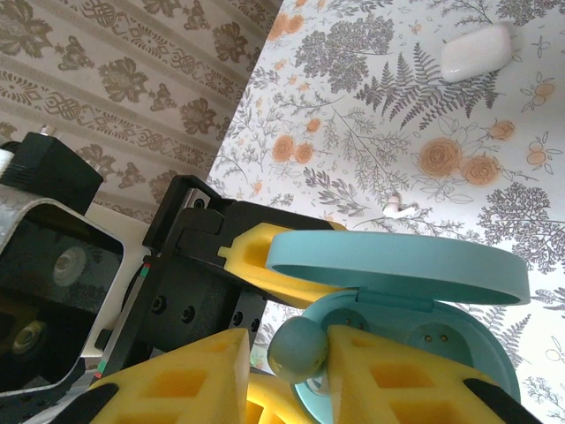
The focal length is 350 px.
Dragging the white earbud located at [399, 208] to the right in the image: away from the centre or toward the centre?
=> away from the centre
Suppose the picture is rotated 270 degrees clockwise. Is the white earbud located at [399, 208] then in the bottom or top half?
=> top
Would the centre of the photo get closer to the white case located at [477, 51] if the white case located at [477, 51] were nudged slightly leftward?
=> yes
